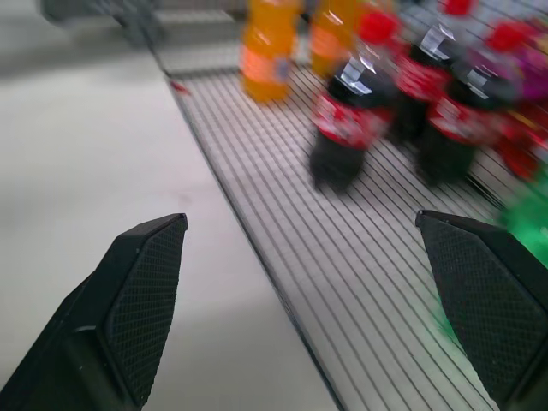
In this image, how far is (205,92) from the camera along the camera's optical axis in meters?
0.44

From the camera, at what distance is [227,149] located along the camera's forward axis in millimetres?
369

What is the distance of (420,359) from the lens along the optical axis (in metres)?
0.24

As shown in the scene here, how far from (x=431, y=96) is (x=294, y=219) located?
0.18m

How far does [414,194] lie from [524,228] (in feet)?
0.54

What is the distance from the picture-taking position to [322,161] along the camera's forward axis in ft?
1.00

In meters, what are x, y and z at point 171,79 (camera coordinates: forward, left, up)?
(0.454, 0.134, 0.170)

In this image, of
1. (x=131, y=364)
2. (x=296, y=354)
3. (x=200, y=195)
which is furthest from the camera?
(x=200, y=195)

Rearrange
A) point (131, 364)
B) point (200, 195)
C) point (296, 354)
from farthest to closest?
point (200, 195) > point (296, 354) > point (131, 364)

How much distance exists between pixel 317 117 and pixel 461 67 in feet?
0.42

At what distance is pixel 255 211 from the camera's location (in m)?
0.31

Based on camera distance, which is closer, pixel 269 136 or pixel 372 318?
pixel 372 318

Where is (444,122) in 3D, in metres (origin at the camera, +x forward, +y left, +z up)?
(0.299, -0.155, 0.074)

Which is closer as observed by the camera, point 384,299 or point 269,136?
point 384,299

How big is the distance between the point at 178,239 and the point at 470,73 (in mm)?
289

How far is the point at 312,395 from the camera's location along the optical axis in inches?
8.33

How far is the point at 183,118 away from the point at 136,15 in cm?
18.1

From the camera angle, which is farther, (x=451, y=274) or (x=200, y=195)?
(x=200, y=195)

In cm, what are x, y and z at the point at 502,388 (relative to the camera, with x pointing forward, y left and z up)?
(6.7, -4.6, -3.7)

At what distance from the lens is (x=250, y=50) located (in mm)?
379

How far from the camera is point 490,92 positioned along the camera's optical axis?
0.28 m

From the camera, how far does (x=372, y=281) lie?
275 millimetres

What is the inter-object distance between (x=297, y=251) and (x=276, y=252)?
1.8cm
